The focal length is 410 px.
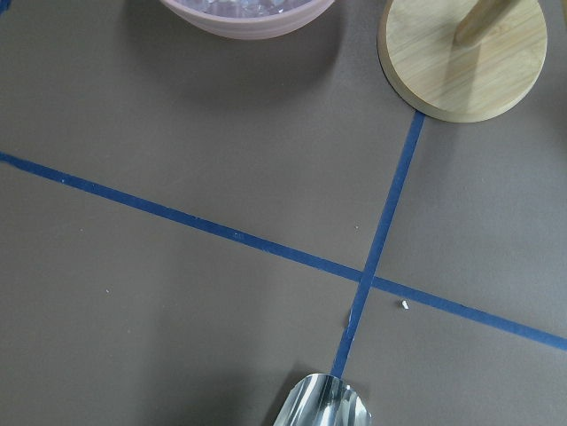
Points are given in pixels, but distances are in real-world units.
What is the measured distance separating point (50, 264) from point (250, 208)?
0.185 metres

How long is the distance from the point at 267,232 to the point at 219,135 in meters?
0.099

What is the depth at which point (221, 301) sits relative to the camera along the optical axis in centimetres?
36.2

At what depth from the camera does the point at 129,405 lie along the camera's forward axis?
357 mm

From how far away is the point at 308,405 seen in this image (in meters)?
0.340

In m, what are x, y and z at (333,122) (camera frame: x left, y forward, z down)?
(-0.044, 0.372, -0.081)

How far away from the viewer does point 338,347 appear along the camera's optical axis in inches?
14.13

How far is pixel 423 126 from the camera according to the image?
372 millimetres

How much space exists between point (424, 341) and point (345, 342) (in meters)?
0.070

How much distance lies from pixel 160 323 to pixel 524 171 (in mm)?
352

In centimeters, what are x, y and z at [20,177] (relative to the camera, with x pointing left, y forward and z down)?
(23.9, 37.0, -3.1)

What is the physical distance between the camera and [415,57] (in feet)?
1.191

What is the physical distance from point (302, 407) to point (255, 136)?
0.236 m

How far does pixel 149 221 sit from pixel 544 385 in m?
0.376

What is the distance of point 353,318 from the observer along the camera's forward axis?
1.183ft

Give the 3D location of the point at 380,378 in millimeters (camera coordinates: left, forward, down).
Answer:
(-84, 357, 145)

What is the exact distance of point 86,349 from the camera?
0.360m

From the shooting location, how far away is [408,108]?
1.223ft
